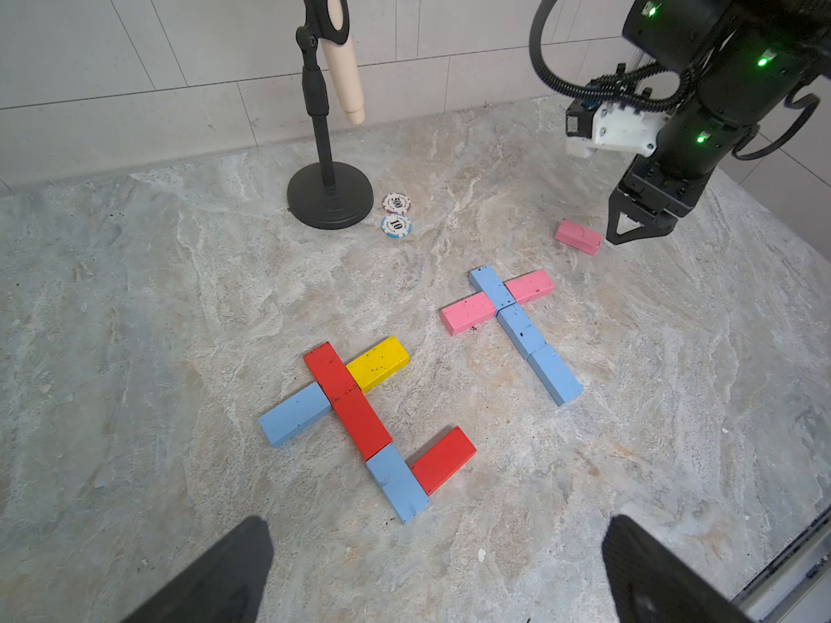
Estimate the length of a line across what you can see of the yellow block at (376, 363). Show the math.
Physical size ≈ 5.8 cm
Edges: (355, 379), (402, 346)
Apparent size = √((402 − 355)² + (379 − 346)²) = 57 px
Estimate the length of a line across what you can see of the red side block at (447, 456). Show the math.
Physical size ≈ 5.8 cm
Edges: (419, 482), (467, 438)
Apparent size = √((467 − 419)² + (482 − 438)²) = 65 px
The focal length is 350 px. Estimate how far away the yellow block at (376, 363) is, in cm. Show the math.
Distance from the camera = focal length × physical size / apparent size = 350 × 5.8 / 57 = 35.6 cm
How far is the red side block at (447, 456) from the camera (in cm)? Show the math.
Distance from the camera = focal length × physical size / apparent size = 350 × 5.8 / 65 = 31.2 cm
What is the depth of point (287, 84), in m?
0.510
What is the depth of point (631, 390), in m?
0.403
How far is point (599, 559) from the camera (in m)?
0.312
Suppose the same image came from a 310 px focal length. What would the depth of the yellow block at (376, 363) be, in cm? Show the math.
Distance from the camera = focal length × physical size / apparent size = 310 × 5.8 / 57 = 31.5 cm
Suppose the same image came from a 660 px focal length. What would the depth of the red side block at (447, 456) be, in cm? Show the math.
Distance from the camera = focal length × physical size / apparent size = 660 × 5.8 / 65 = 58.9 cm
